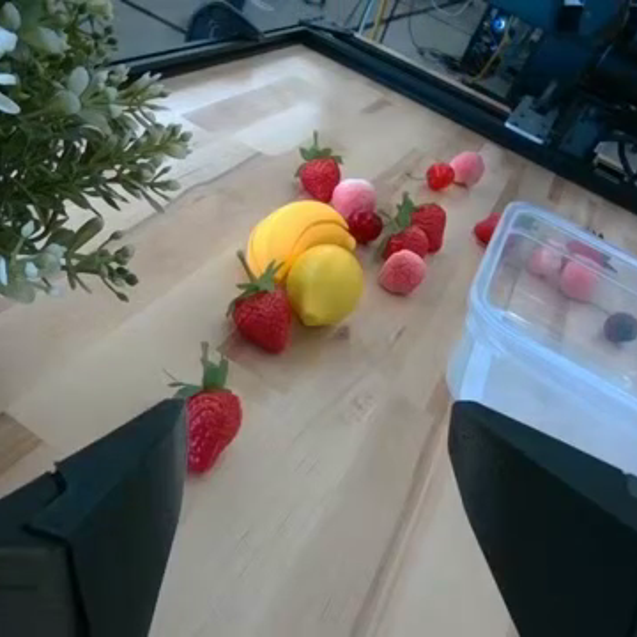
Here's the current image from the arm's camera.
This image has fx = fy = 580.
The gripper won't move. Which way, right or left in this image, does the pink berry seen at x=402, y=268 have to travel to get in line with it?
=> left
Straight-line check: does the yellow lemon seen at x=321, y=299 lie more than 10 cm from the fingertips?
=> yes
